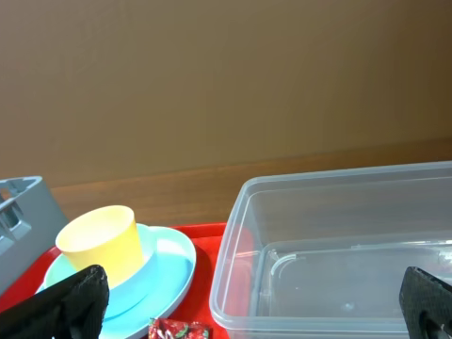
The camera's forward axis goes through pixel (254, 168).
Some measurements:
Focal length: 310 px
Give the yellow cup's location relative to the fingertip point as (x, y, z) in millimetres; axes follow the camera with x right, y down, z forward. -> (-158, 38, 216)
